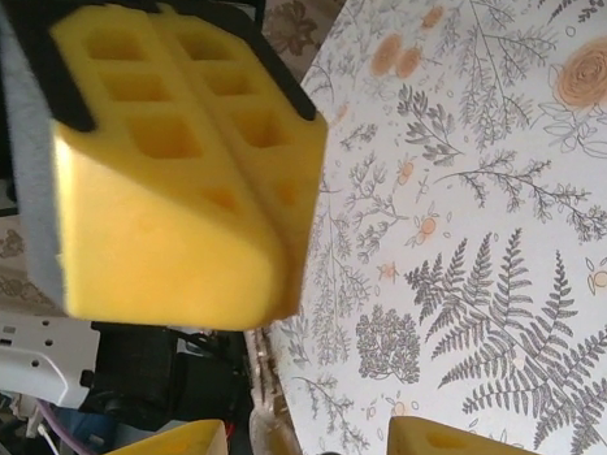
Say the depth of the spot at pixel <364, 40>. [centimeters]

50.8 cm from the camera.

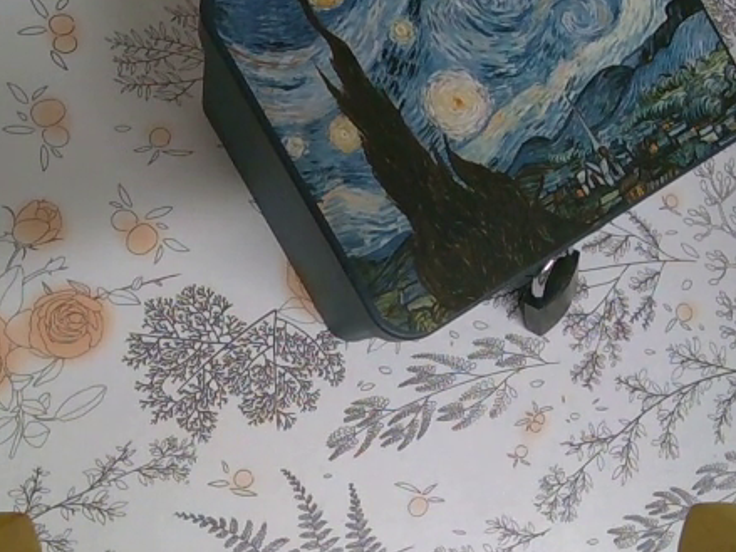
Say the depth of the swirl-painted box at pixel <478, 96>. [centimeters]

21.9 cm from the camera.

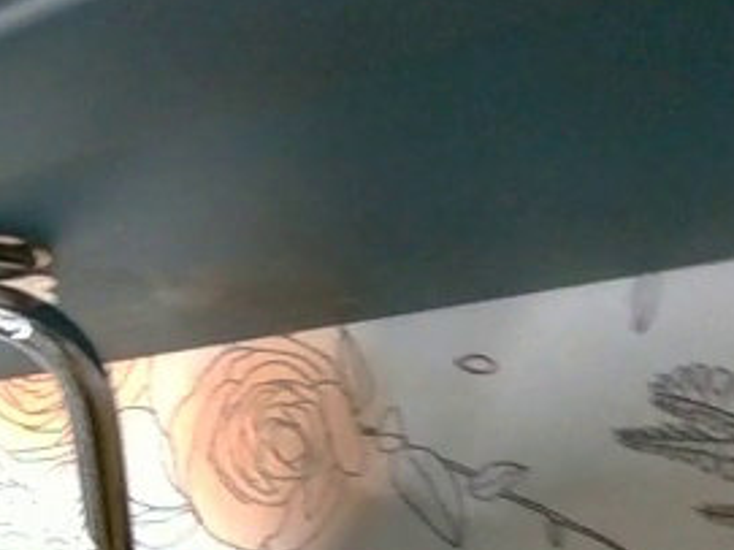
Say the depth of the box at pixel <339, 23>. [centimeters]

5.0 cm from the camera.

